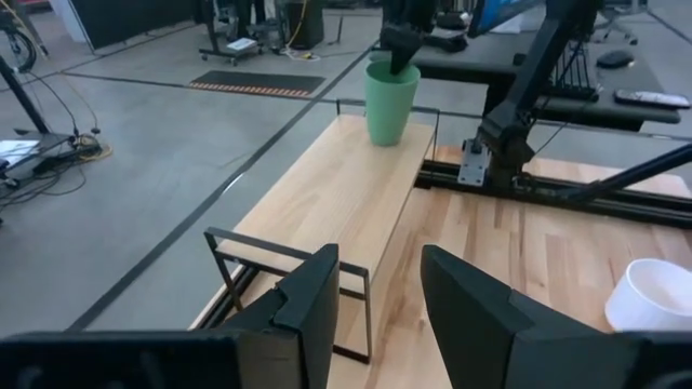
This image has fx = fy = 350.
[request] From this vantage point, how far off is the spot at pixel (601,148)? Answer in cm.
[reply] 212.3 centimetres
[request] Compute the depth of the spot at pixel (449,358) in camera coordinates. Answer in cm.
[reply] 8.3 centimetres
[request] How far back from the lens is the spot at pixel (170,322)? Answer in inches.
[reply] 57.3 inches
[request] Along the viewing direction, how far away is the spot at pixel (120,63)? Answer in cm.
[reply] 429.5 centimetres
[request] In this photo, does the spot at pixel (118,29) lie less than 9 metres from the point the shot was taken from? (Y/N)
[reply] Y
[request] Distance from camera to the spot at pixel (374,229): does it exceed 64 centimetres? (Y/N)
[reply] N
